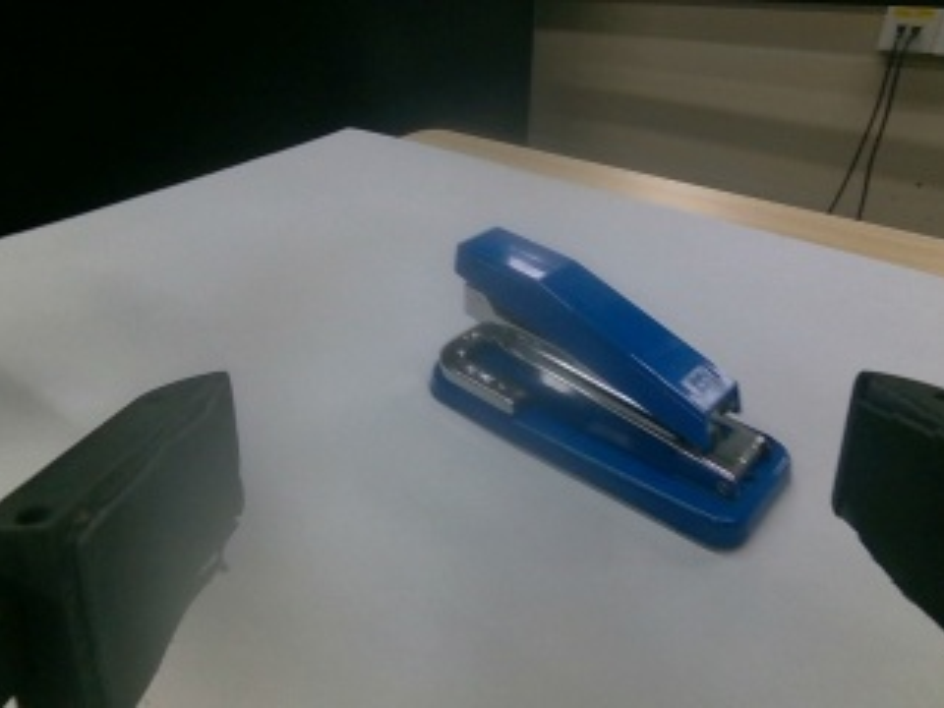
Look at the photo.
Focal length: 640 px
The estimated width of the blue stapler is 2.3 inches.
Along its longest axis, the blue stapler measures 5.0 inches.
